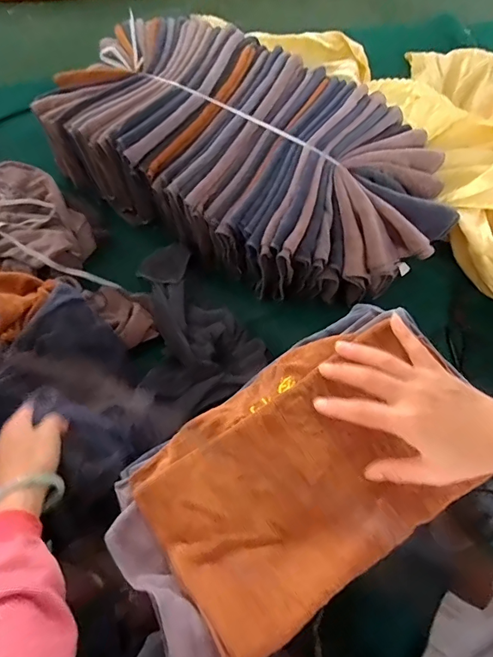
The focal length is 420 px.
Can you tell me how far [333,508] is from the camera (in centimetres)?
35.8

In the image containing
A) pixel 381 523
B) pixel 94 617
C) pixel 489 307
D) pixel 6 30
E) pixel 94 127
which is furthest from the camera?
pixel 6 30

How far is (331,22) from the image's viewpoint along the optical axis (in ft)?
3.441

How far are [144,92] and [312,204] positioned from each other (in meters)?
0.327

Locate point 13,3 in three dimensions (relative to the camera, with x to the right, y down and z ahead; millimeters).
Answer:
(-561, -782, 1016)

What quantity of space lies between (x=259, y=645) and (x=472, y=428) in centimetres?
22.0

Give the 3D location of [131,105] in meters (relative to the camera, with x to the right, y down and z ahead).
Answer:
(-0.181, -0.349, 0.661)

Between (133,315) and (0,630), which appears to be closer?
(0,630)

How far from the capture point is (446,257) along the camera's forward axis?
77.0 centimetres

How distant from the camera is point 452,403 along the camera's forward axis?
0.334 m

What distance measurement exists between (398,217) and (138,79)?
0.477m

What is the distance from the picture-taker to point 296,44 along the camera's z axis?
93.0 centimetres

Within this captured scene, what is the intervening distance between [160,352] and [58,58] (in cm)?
68.4

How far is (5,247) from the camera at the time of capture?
0.687 metres

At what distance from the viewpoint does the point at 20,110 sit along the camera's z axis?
843 millimetres

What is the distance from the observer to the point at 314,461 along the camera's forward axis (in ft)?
1.221

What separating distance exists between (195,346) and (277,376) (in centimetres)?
27.6

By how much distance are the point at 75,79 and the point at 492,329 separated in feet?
2.733

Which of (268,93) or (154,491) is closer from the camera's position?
(154,491)

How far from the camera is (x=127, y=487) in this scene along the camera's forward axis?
1.268 feet

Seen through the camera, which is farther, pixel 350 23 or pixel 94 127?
pixel 350 23

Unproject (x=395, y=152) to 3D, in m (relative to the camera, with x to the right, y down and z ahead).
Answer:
(0.235, -0.277, 0.673)

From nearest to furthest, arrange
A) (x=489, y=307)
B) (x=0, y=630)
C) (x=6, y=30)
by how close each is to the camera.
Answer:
(x=0, y=630)
(x=489, y=307)
(x=6, y=30)
